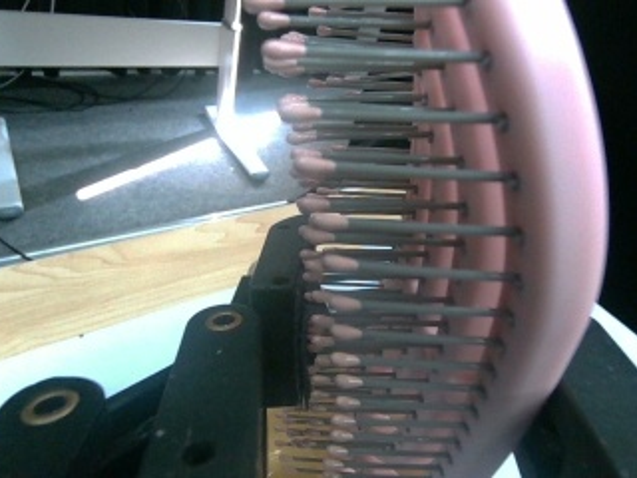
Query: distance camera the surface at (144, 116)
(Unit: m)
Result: It's 1.666 meters away.
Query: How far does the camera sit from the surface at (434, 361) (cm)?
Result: It's 6.7 centimeters away.
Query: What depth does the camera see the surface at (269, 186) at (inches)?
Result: Depth: 59.0 inches.
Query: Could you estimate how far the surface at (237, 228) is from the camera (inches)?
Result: Maybe 15.9 inches.
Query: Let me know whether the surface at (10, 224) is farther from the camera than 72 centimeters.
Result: yes
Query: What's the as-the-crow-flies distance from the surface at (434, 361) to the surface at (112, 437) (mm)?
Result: Roughly 48 millimeters in a straight line.
